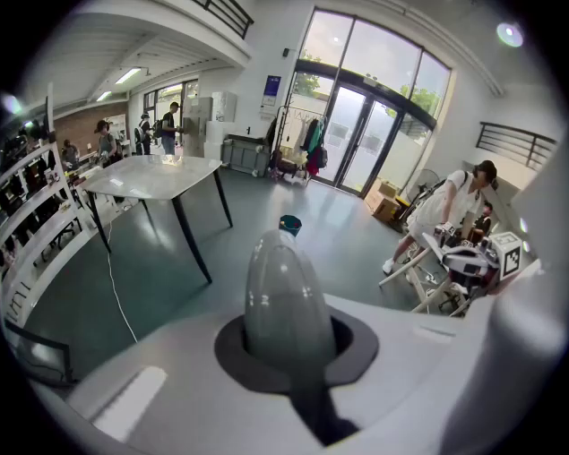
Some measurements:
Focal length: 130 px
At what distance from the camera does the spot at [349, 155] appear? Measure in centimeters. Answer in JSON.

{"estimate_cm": 278.8}

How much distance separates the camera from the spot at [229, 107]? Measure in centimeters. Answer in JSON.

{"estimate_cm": 227.1}

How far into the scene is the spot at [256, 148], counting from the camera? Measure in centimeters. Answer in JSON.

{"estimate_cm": 243.4}

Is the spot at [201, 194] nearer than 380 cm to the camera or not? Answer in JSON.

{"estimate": true}

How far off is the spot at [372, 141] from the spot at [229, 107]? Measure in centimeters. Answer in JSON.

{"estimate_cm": 329.8}

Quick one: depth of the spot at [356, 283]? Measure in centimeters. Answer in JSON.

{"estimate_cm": 124.0}

